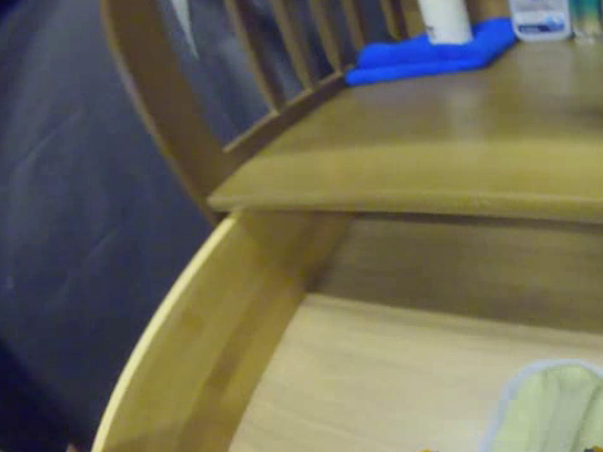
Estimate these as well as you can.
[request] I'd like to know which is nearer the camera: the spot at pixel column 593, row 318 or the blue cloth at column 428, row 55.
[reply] spot at pixel column 593, row 318
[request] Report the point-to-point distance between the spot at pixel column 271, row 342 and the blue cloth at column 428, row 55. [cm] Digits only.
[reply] 30.0
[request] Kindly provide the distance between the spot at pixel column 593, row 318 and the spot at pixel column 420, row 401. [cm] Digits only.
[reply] 12.4
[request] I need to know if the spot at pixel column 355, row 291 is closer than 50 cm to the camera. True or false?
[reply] True.
